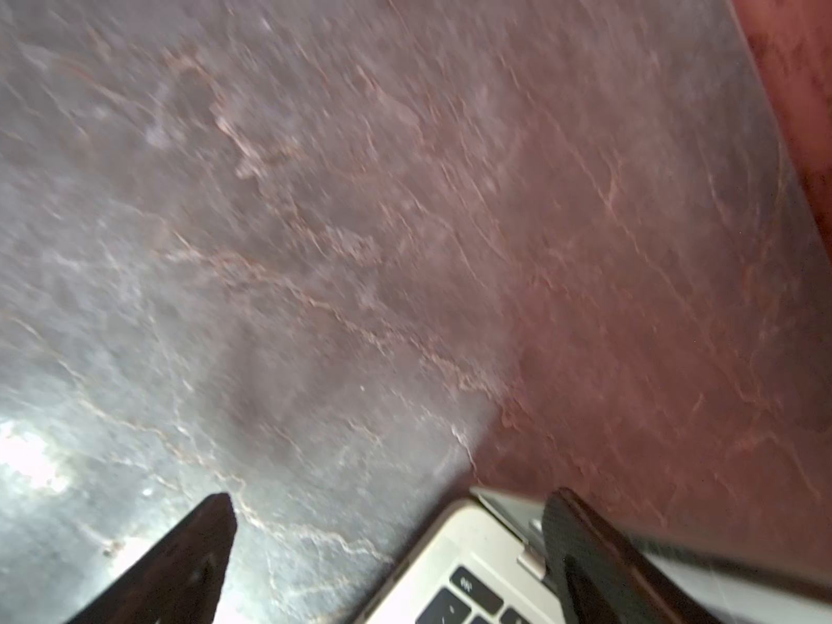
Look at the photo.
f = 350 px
Tell me if the laptop @ [471, 575] is further right than the fingers. Return a boolean. -> true
how far is the laptop @ [471, 575] off the gripper line vertically in the hand cam -> down: 50 millimetres
How far ahead, along the approach direction, is the laptop @ [471, 575] from the gripper fingers? -> 10 millimetres
